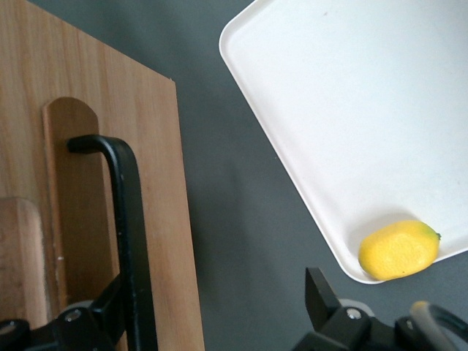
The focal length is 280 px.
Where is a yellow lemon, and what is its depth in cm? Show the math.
Location: (402, 248)
Edge pixels: (360, 262), (440, 236)
Apparent span = sqrt((440 - 360)^2 + (262 - 236)^2) = 84 px
Actual span ≈ 8.3 cm
Distance = focal length * actual span / apparent span = 280 * 8.3 / 84 = 27.7 cm
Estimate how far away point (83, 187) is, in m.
0.15
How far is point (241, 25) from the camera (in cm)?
38.6
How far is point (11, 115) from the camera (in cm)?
13.0
